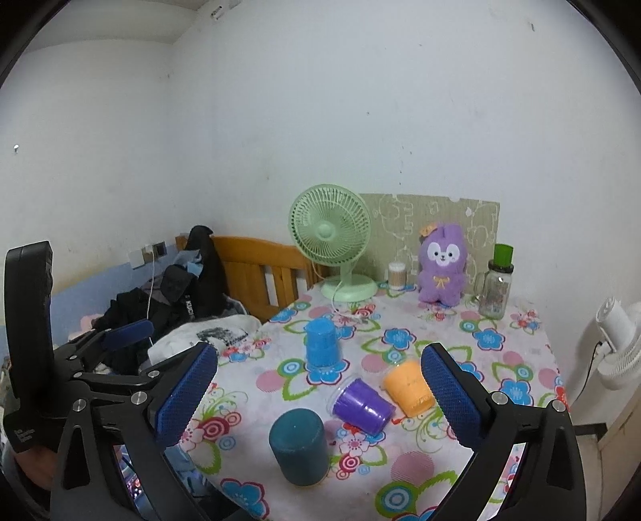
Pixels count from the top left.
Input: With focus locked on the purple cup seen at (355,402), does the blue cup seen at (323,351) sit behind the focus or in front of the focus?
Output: Behind the focus
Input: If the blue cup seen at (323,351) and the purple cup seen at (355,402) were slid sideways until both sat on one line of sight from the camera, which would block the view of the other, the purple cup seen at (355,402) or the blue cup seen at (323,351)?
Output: The purple cup
